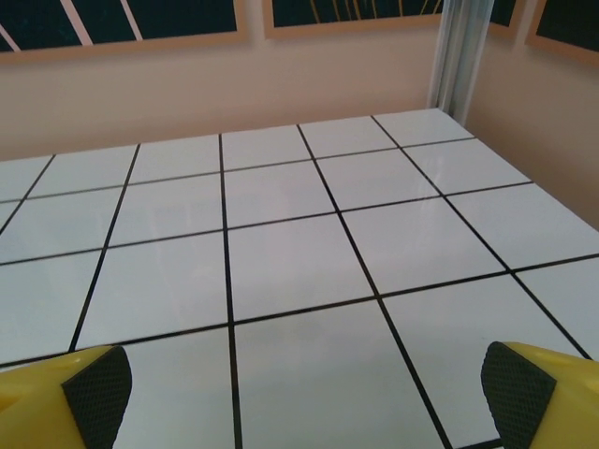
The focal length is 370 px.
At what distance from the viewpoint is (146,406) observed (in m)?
0.200

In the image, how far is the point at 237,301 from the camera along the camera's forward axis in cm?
25.5

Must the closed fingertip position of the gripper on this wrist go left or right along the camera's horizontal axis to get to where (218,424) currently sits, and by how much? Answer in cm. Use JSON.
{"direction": "left", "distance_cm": 4.4}

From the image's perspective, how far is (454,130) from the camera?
44.9cm

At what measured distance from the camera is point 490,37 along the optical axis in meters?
0.431

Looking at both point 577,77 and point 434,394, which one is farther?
point 577,77

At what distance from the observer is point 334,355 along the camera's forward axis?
0.219m

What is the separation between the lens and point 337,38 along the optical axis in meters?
0.446

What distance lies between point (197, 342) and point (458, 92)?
1.481 ft

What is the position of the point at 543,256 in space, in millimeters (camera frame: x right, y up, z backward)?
(183, -21, -275)

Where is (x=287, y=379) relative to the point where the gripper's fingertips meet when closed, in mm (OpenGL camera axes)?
(-8, -51, -116)

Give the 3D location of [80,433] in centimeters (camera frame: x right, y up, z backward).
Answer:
(-4.4, -4.2, -7.4)

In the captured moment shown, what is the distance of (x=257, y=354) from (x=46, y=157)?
0.389 m

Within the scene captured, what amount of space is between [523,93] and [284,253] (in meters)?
0.318

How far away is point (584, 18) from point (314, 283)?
333 mm

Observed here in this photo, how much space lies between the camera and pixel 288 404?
0.198m

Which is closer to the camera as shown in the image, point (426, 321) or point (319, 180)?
point (426, 321)

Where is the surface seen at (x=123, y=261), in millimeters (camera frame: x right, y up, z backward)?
(-140, -26, -292)

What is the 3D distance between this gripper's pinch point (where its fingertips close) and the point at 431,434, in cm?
13.0

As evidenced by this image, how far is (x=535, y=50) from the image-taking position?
0.372 meters

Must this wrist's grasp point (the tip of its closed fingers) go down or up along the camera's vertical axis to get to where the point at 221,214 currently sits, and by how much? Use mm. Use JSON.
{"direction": "up", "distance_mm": 47}

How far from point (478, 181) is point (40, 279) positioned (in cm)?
39.1

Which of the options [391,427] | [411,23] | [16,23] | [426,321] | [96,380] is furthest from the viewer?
[411,23]

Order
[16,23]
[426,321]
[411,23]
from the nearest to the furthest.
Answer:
[426,321] → [16,23] → [411,23]

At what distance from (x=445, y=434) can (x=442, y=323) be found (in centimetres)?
6.9

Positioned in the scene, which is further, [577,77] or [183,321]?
[577,77]

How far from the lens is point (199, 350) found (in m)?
0.226
